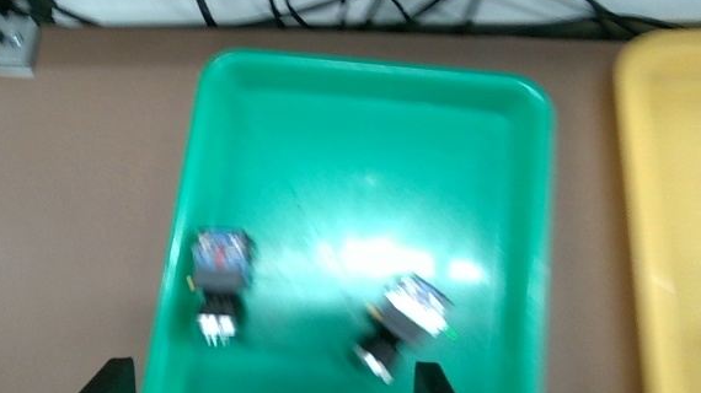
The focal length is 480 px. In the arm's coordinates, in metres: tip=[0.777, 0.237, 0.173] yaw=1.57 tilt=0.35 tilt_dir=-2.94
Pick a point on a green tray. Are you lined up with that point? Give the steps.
Green tray: pixel (363, 173)
Spot straight below the gripper: (312, 341)
Offset right in the image ≈ 0.041 m
Offset up in the image ≈ 0.119 m
Image right, in the arm's axes = (cos(yaw), sin(yaw)) = (cos(1.57), sin(1.57)) = (0.001, 1.000)
Image up, in the arm's axes = (-sin(yaw), cos(yaw)) = (-1.000, 0.001)
Move = offset right · image right + offset up · image up = 0.041 · (0.001, 1.000) + 0.119 · (-1.000, 0.001) = (-0.119, 0.041) m
Goal = tip + move = (0.777, 0.237) + (-0.119, 0.041) = (0.658, 0.278) m
Distance to move = √((-0.119)² + 0.041²) = 0.126 m
Lined up (within 0.02 m)? 0.126 ≥ 0.02, so no
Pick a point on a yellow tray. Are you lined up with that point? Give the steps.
Yellow tray: pixel (658, 69)
Spot straight below the gripper: (312, 341)
Offset right in the image ≈ 0.252 m
Offset up in the image ≈ 0.184 m
Image right, in the arm's axes = (cos(yaw), sin(yaw)) = (cos(1.57), sin(1.57)) = (0.001, 1.000)
Image up, in the arm's axes = (-sin(yaw), cos(yaw)) = (-1.000, 0.001)
Move = offset right · image right + offset up · image up = 0.252 · (0.001, 1.000) + 0.184 · (-1.000, 0.001) = (-0.184, 0.252) m
Goal = tip + move = (0.777, 0.237) + (-0.184, 0.252) = (0.593, 0.489) m
Distance to move = √((-0.184)² + 0.252²) = 0.312 m
Lined up (within 0.02 m)? 0.312 ≥ 0.02, so no
